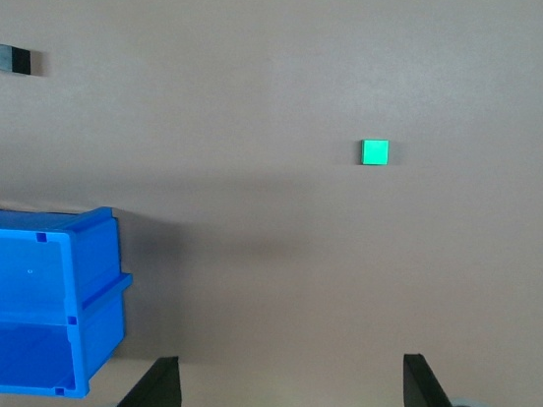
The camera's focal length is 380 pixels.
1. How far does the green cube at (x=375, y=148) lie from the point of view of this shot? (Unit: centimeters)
55.9
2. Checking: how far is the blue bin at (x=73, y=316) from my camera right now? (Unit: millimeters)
510
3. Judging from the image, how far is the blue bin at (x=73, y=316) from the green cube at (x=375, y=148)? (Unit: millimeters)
479
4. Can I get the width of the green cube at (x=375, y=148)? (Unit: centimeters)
3.7
